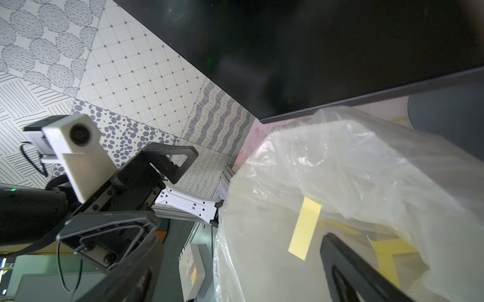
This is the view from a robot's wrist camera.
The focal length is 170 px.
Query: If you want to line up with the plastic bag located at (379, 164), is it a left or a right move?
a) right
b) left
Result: a)
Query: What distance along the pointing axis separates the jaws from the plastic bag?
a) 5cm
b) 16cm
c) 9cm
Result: a)
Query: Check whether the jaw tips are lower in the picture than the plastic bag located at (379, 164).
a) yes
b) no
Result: a)
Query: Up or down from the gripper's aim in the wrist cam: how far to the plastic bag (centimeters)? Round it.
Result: up by 2cm
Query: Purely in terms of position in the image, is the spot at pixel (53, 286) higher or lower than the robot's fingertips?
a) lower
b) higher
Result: a)
